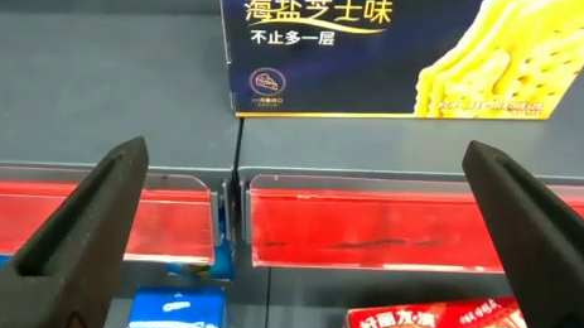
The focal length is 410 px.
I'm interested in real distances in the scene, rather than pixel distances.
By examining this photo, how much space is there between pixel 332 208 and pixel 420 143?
58 mm

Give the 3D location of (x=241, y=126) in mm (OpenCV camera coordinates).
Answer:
(-27, -20, 215)

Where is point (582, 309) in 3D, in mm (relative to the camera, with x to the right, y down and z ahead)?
(54, 27, 78)

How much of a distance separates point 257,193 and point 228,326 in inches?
14.18

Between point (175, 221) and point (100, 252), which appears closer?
point (100, 252)

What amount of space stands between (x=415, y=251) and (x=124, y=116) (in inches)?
6.49

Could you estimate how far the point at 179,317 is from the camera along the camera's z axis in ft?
1.428

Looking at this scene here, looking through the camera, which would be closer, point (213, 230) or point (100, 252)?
point (100, 252)

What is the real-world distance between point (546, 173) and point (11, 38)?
1.055 ft

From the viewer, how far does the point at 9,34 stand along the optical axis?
0.262 meters

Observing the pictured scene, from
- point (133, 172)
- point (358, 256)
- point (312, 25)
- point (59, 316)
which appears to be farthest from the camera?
point (358, 256)

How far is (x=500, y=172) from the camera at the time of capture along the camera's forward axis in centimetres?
10.9

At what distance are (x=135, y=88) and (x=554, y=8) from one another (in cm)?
20.7

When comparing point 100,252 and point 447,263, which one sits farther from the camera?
point 447,263

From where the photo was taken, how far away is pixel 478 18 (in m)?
0.174

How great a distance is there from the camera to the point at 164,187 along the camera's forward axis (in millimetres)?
193

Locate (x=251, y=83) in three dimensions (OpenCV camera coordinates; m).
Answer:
(-0.020, -0.039, 0.201)

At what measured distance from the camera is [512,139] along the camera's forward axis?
0.696ft

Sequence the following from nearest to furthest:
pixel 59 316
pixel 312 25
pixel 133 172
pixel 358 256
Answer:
pixel 59 316 → pixel 133 172 → pixel 312 25 → pixel 358 256

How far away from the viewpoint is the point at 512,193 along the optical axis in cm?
10.2

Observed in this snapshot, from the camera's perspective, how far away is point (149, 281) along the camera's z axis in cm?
53.1

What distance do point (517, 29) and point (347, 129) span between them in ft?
0.284

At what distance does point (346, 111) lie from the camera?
0.215 metres
